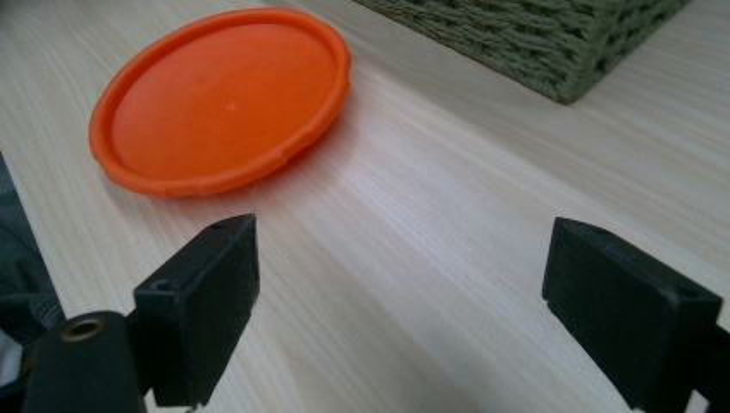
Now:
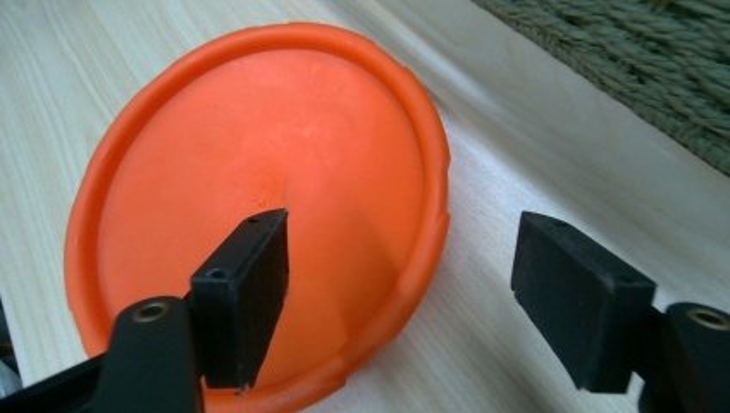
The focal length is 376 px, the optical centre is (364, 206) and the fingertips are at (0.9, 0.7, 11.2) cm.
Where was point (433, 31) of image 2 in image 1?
[344, 22]
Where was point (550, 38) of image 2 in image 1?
[410, 17]
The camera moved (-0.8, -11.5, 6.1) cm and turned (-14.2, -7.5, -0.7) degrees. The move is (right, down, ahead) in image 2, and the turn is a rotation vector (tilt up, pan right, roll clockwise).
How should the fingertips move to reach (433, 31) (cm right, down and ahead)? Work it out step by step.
Same point in image 1: (344, 22)
Lens distortion: small
Corrected for the turn = (344, 22) rotated by (14.2, 7.5, 0.7) degrees = (398, -113)
Shift in y = -113 − 31 = -144 px
Pixels from centre = -113 − 206 = -319 px
Depth = (focal length × move down − pixels from centre × move ahead) / shift = (376 × (-11.5) − (-319) × 6.1) / (-144) = (-4324 − (-1945.9)) / (-144) = -2378.1 / (-144) = 16.5 cm
Right of the camera = (x − centre x) × depth / focal length = (433 − 364) × 16.5 / 376 = 3.0 cm
Down from the camera = (y − centre y) × depth / focal length = (31 − 206) × 16.5 / 376 = -7.7 cm
From the fingertips = (right, down, depth) − fingertips = (3.0, -7.7, 16.5) − (0.9, 0.7, 11.2) = (2.1, -8.4, 5.3) cm
Between the fingers? no
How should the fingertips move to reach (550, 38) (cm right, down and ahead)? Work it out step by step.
Same point in image 1: (410, 17)
Lens distortion: small
Corrected for the turn = (410, 17) rotated by (14.2, 7.5, 0.7) degrees = (478, -127)
Shift in y = -127 − 38 = -165 px
Pixels from centre = -127 − 206 = -333 px
Depth = (focal length × move down − pixels from centre × move ahead) / shift = (376 × (-11.5) − (-333) × 6.1) / (-165) = (-4324 − (-2031.3)) / (-165) = -2292.7 / (-165) = 13.9 cm
Right of the camera = (x − centre x) × depth / focal length = (550 − 364) × 13.9 / 376 = 6.9 cm
Down from the camera = (y − centre y) × depth / focal length = (38 − 206) × 13.9 / 376 = -6.2 cm
From the fingertips = (right, down, depth) − fingertips = (6.9, -6.2, 13.9) − (0.9, 0.7, 11.2) = (6.0, -6.9, 2.7) cm
Between the fingers? no
